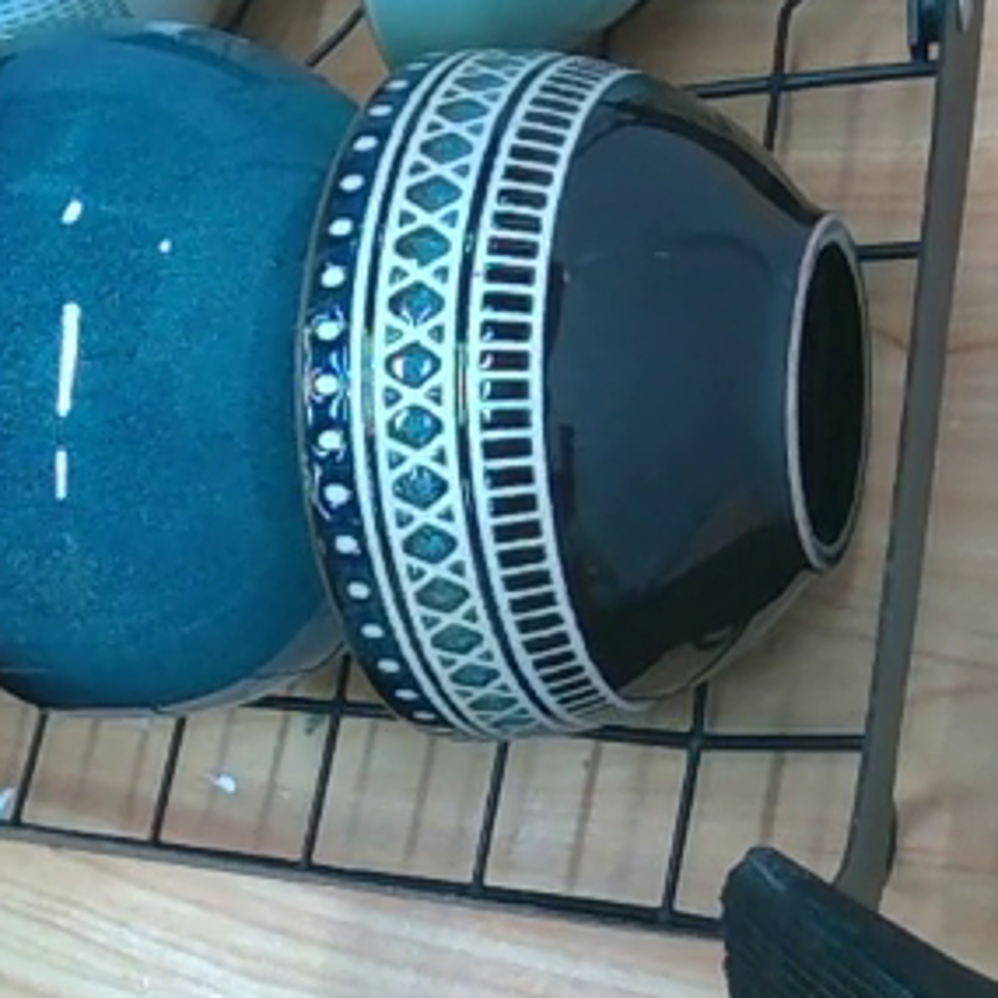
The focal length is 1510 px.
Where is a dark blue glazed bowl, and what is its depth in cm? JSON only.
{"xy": [110, 162], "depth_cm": 21.2}
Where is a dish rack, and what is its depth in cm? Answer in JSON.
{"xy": [586, 828], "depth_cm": 29.5}
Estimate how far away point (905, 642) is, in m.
0.235
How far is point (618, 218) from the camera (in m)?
0.201
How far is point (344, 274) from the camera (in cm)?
20.4
